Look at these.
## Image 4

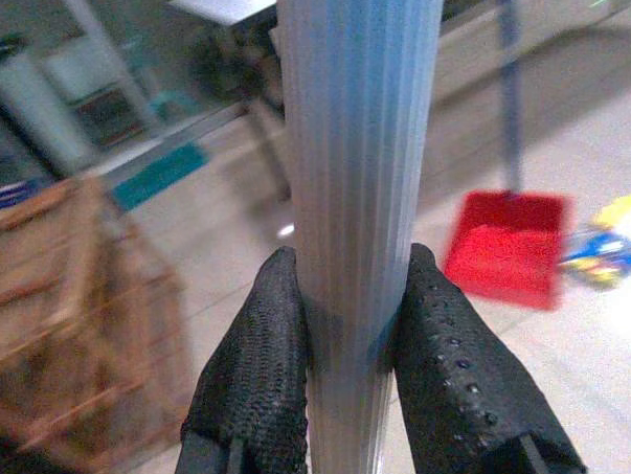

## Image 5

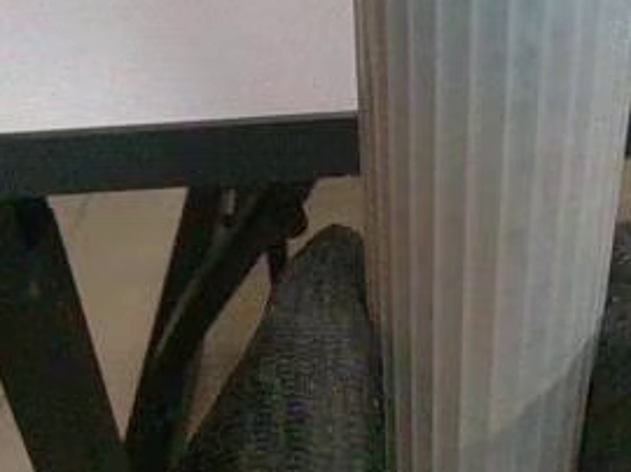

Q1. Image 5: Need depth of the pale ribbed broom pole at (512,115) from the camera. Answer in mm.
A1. 64 mm

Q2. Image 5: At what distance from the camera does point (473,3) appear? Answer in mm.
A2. 61 mm

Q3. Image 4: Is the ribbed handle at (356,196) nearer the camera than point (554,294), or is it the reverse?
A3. the ribbed handle at (356,196)

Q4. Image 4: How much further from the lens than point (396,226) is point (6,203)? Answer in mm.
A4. 1086 mm

